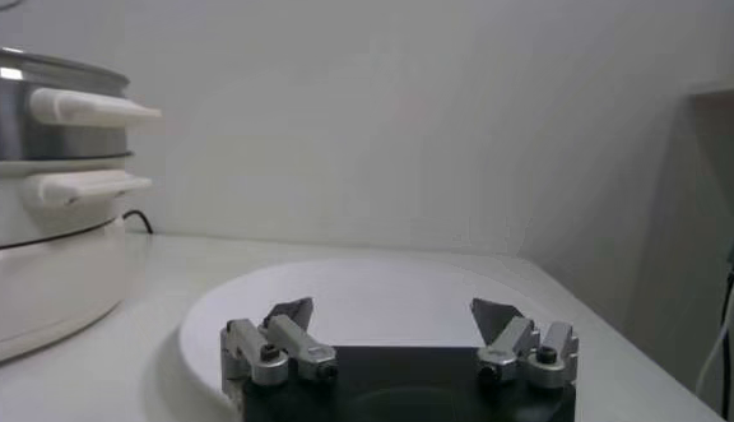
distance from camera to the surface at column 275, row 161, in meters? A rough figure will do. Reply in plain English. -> Along the camera's viewing axis, the surface at column 275, row 161 is 0.68 meters out.
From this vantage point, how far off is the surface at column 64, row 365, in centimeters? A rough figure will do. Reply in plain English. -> In camera coordinates, the surface at column 64, row 365 has a depth of 31 centimeters.
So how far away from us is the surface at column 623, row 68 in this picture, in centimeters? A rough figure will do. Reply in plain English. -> The estimated depth of the surface at column 623, row 68 from the camera is 64 centimeters.
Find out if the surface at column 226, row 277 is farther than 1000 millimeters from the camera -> No
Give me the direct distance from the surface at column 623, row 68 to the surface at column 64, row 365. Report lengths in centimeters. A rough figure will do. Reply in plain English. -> Going straight from the surface at column 623, row 68 to the surface at column 64, row 365 covers 78 centimeters.
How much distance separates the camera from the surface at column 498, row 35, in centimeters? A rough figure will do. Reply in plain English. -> The distance from the camera to the surface at column 498, row 35 is 63 centimeters.
